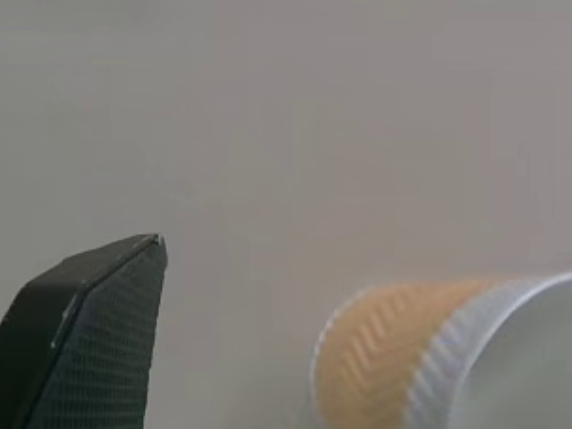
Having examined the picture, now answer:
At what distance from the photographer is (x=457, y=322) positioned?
6.23 inches

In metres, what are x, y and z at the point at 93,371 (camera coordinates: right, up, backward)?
(-0.019, -0.016, -0.076)

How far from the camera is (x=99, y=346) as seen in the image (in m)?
0.078

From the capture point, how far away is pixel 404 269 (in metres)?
0.233

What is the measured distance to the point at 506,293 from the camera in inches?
6.22

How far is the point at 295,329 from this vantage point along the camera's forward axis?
0.719ft

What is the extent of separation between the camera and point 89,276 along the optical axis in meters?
0.080

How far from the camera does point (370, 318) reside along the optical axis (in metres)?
0.200

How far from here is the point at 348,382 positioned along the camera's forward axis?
0.196 meters

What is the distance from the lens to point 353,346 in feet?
0.654
